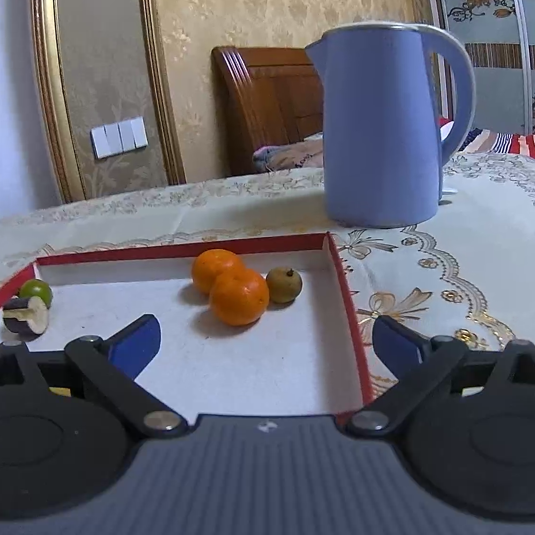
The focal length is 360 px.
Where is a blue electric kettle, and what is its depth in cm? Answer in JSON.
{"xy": [386, 126], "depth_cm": 36.0}
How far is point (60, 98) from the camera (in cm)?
83.0
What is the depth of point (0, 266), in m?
0.42
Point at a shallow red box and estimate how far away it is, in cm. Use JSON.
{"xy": [344, 294], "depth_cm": 23.7}
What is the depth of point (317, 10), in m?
1.54
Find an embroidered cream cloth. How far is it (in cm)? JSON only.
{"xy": [491, 240], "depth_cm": 32.1}
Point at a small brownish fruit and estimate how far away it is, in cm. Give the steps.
Location: (284, 284)
Edge pixels: (281, 266), (289, 304)
Apparent span = √((289 − 281)² + (304 − 266)²) = 39 px
Real span ≈ 2.9 cm
Depth = focal length × real span / apparent span = 360 × 2.9 / 39 = 26.8 cm
